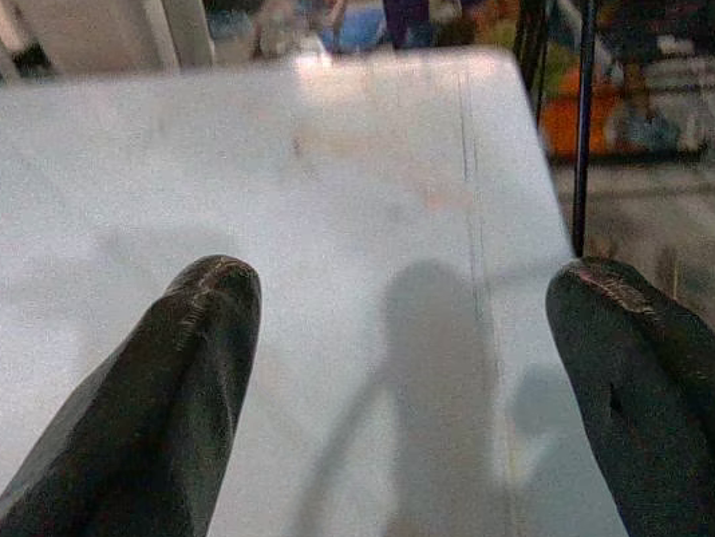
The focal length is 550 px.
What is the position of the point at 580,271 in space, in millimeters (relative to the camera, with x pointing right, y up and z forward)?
(38, 0, 92)

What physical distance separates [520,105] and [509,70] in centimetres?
4.5

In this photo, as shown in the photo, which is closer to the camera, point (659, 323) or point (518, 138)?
point (659, 323)

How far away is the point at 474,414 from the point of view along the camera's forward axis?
141mm

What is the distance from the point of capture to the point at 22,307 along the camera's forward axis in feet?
0.628

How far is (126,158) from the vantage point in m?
0.269

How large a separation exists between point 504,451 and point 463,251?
0.076 metres

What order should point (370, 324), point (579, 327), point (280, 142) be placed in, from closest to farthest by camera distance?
point (579, 327) < point (370, 324) < point (280, 142)

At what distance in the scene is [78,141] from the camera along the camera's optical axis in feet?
0.958

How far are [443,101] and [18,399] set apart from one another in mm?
225

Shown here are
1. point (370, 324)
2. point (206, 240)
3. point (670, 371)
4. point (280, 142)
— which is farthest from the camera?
point (280, 142)

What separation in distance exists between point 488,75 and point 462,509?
24.6 cm

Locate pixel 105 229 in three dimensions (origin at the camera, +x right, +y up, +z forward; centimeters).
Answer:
(-10.2, 1.6, 22.3)

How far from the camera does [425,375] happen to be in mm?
151

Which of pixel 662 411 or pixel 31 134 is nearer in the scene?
pixel 662 411

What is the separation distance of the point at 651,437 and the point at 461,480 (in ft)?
0.219

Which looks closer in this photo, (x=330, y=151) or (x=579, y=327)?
(x=579, y=327)

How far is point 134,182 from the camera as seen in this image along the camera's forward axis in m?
0.250

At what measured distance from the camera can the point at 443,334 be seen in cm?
16.1

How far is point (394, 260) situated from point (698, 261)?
4.256ft

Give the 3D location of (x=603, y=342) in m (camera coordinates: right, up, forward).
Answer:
(0.037, -0.011, 0.082)

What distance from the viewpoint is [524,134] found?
0.814 feet

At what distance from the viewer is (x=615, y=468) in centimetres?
7.8
